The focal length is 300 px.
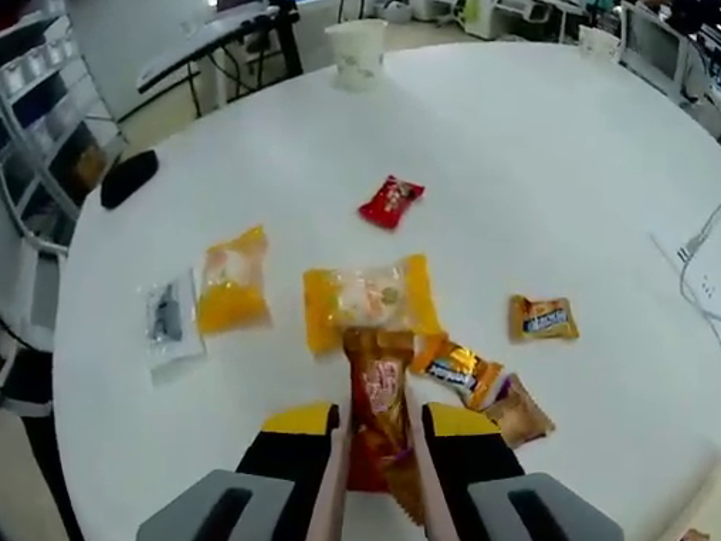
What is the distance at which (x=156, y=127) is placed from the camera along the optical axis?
227.1cm

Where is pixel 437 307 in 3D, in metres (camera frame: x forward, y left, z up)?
(0.167, -0.044, -0.021)

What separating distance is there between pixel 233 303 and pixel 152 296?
0.272 feet

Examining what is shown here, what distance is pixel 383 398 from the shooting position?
120mm

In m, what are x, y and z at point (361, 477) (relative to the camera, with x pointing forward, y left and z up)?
(0.114, 0.001, -0.094)

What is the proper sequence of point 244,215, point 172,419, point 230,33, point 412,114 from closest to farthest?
point 172,419, point 244,215, point 412,114, point 230,33

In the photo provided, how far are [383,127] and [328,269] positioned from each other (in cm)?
16.5

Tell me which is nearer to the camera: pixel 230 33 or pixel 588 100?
pixel 588 100

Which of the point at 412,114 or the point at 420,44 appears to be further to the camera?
the point at 420,44

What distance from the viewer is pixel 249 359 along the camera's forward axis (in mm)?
165

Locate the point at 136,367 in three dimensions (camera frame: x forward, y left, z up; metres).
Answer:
(0.170, 0.167, -0.071)

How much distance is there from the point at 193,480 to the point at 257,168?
0.844ft

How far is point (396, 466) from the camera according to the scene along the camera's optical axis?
109mm

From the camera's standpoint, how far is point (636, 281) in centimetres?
15.0

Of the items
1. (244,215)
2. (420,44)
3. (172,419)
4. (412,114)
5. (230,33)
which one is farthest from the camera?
(420,44)

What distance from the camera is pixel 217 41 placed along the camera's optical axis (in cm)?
33.6

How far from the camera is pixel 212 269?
0.180 metres

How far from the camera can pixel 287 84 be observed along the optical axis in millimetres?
369

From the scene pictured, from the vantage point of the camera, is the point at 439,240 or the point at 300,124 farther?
the point at 300,124

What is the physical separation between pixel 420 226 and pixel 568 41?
146.54 inches

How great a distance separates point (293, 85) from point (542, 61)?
0.436 m

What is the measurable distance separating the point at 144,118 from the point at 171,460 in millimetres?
3980

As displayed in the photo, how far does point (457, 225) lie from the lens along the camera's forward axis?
0.196 m
